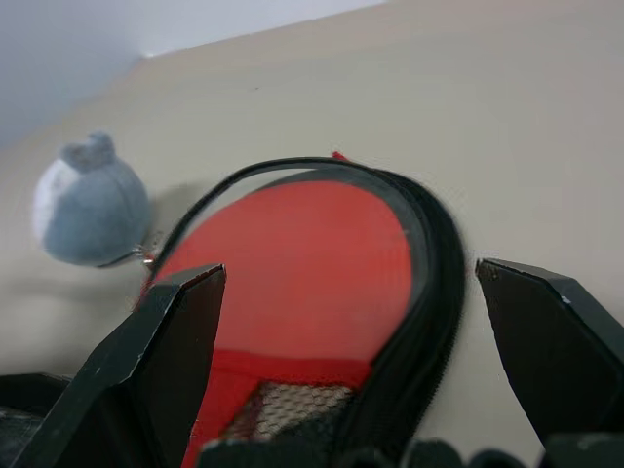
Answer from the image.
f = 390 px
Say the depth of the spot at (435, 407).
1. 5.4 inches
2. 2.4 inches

1. 5.4 inches

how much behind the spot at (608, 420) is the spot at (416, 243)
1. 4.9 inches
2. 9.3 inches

1. 4.9 inches

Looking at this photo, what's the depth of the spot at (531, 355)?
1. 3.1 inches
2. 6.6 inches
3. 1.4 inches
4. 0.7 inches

1. 3.1 inches

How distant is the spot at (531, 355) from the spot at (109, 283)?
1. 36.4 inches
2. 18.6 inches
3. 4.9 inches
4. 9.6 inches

4. 9.6 inches

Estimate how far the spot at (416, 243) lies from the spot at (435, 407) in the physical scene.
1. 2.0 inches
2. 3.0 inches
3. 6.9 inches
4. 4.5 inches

2. 3.0 inches

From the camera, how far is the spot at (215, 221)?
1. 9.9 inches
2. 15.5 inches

1. 9.9 inches

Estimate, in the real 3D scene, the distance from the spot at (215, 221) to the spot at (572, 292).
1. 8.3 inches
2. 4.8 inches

1. 8.3 inches

